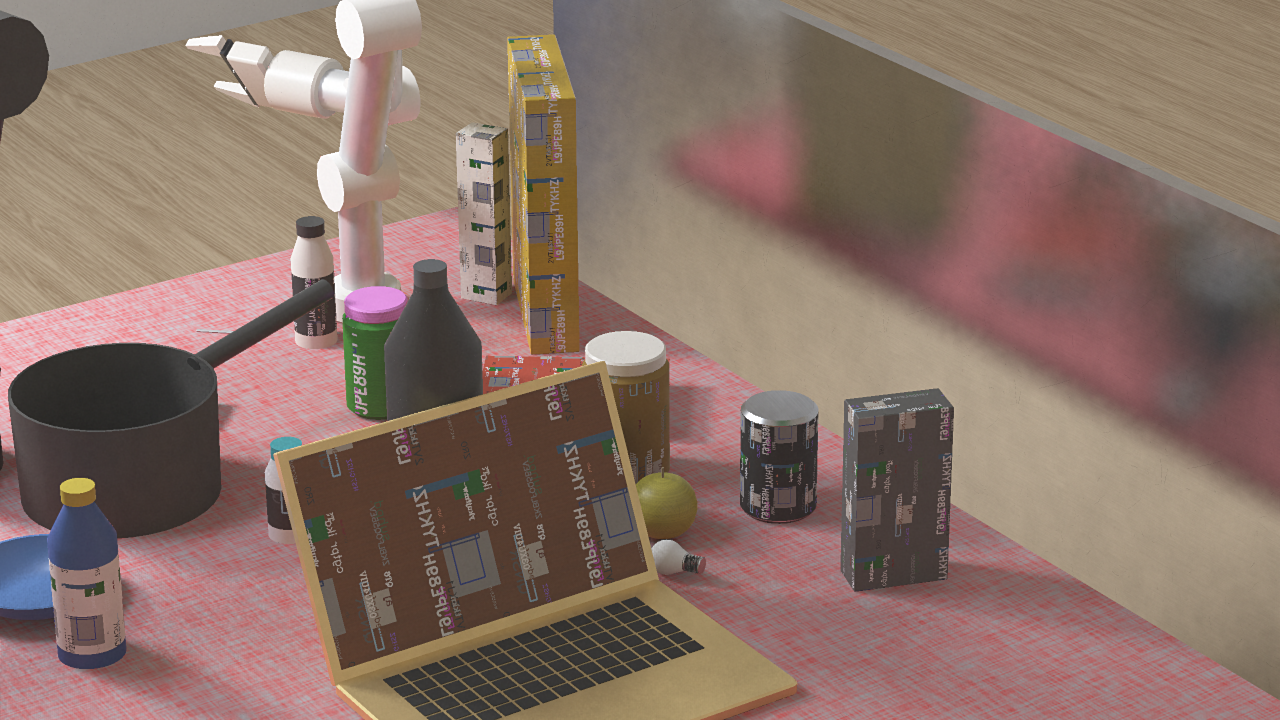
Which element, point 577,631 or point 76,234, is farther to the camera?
point 76,234

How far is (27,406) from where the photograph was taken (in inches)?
124.93

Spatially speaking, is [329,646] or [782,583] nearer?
[329,646]

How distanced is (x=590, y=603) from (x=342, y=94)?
93.7 centimetres

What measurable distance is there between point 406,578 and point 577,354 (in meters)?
0.647

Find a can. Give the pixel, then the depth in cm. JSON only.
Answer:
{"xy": [778, 456], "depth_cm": 307.5}

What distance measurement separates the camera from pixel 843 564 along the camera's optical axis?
301.1cm

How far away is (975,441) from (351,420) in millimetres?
640

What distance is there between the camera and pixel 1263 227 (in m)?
2.899

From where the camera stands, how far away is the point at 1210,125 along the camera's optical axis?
20.606ft

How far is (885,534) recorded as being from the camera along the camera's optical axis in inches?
116.94

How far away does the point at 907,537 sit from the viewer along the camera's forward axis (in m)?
2.978

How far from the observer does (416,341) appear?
9.487ft

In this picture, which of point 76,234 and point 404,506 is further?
point 76,234

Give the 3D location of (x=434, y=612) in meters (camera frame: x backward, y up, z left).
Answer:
(-2.873, -0.223, 0.182)

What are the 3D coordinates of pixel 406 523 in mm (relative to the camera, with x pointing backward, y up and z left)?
(-2865, -144, 206)

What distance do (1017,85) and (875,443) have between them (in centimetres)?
365.6

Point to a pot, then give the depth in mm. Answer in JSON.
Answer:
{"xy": [129, 394], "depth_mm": 3239}

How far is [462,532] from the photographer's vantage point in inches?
113.86
